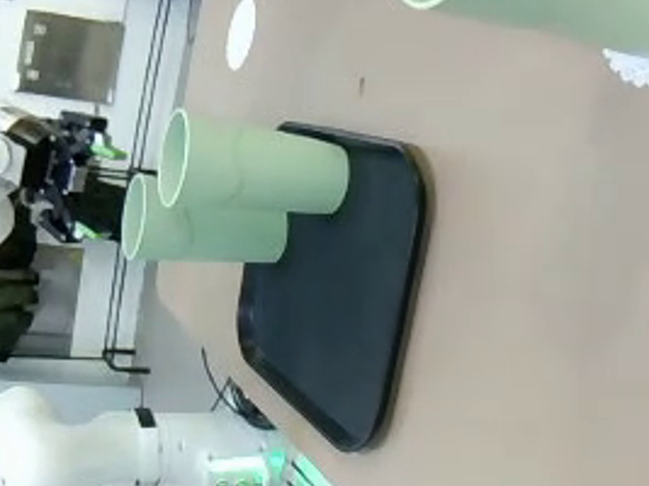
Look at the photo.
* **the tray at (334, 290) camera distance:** 80.1cm
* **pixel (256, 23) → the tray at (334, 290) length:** 43.6cm
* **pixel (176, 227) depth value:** 84.9cm
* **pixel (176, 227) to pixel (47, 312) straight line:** 395.3cm
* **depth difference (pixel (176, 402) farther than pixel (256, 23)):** 293.5cm
